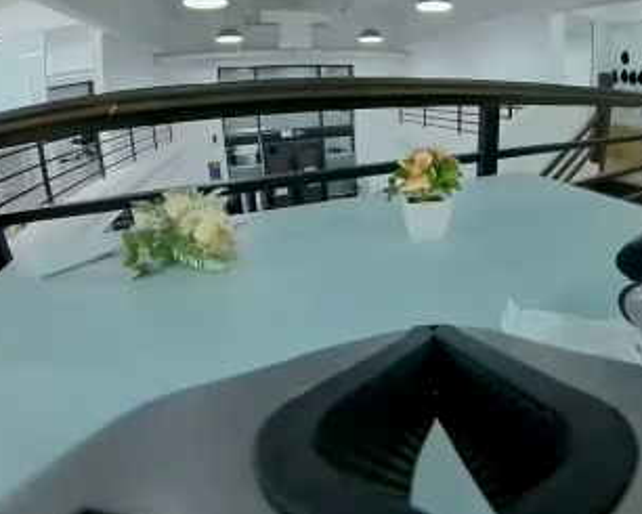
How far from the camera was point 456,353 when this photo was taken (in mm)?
92

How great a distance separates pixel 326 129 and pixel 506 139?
5.229 m

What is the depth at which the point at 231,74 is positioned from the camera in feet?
19.427

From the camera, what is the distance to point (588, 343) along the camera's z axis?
20.9cm

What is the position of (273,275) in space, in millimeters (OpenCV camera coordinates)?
(-60, 25, 432)

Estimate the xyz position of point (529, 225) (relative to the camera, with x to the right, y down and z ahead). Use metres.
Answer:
(0.341, -0.037, 0.451)

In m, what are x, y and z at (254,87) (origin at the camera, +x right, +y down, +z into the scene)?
(-0.158, -0.345, 0.626)

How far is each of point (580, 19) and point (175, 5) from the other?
6570mm

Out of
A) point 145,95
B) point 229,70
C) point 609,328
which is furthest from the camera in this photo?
point 229,70

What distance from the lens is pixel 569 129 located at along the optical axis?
2.271 metres

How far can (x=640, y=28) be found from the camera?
82.03 inches

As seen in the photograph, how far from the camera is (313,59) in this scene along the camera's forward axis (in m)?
5.772

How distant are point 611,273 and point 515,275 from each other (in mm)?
129

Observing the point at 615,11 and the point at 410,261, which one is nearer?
the point at 410,261

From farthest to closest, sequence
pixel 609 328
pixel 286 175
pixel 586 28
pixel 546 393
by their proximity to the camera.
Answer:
pixel 586 28 → pixel 286 175 → pixel 609 328 → pixel 546 393

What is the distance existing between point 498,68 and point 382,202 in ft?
15.860

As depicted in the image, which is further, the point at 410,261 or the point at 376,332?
the point at 410,261

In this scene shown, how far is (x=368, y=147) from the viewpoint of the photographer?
22.778 feet

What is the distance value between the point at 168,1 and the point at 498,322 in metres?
6.264

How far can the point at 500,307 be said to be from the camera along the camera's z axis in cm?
29.9

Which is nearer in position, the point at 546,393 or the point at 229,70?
the point at 546,393

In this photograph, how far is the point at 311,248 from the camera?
1.607 ft

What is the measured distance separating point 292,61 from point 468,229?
6.657m
